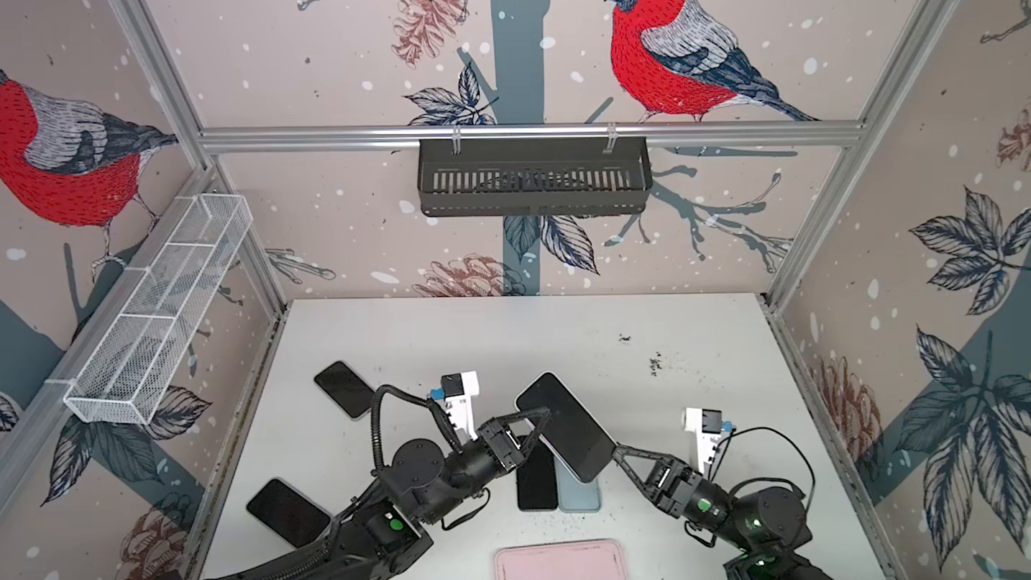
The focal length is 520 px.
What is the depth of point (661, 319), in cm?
122.6
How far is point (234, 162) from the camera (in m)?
1.02
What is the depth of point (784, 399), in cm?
109.0
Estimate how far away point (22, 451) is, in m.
0.58
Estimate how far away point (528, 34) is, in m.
0.88
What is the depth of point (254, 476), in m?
0.96
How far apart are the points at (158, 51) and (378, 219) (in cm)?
45.3
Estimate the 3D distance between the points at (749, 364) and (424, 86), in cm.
86.1
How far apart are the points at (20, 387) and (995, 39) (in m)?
1.35
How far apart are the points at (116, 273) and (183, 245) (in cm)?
14.8
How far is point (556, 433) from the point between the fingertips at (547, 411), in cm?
3.3
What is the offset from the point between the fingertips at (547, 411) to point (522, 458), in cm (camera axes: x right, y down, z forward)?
-3.6, 5.2, -4.9
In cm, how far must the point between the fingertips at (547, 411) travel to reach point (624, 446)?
11.5
